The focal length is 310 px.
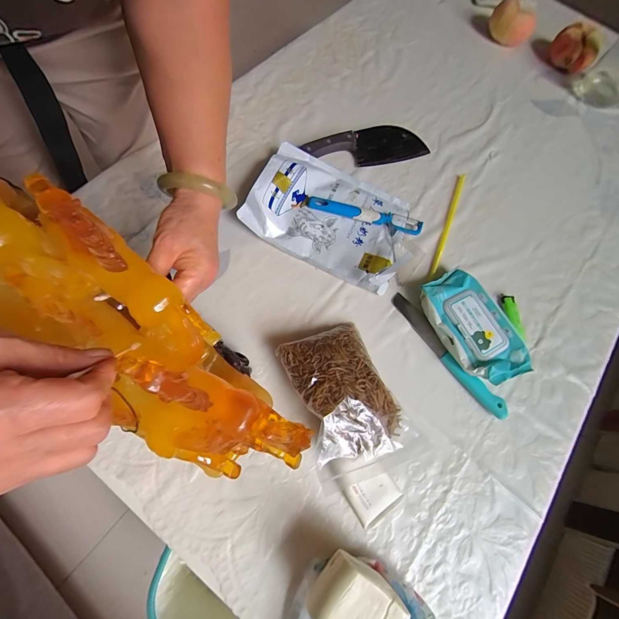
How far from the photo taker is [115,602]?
70.8 cm

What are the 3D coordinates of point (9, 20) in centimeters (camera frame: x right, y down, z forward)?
(-19.1, -18.4, 19.9)

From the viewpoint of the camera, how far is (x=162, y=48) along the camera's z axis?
10.25 inches

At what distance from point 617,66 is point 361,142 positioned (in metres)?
0.801

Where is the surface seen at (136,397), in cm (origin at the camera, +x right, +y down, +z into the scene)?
(-13.2, 6.7, 23.7)

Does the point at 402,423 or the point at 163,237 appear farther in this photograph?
the point at 402,423

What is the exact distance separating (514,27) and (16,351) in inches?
41.33

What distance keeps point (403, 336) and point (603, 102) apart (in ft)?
2.596

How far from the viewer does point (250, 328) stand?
43.8 cm

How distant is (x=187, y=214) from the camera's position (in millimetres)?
275

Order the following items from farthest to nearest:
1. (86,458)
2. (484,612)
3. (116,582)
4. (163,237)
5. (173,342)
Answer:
1. (116,582)
2. (484,612)
3. (163,237)
4. (173,342)
5. (86,458)

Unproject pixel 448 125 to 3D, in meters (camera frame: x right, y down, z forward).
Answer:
(0.272, -0.360, 0.610)

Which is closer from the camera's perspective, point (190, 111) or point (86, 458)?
point (86, 458)

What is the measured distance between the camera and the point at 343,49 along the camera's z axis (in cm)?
66.2

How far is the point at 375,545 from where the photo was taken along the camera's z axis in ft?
1.191

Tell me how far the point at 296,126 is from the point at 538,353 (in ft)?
1.795

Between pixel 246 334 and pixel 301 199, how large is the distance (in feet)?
0.773

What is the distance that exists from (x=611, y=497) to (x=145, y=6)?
1235 millimetres

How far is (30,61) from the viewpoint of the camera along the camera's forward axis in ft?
1.039

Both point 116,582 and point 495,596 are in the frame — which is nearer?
point 495,596

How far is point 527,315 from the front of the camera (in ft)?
1.547

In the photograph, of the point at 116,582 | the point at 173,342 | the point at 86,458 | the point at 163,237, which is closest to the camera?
the point at 86,458

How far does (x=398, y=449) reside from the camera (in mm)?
361
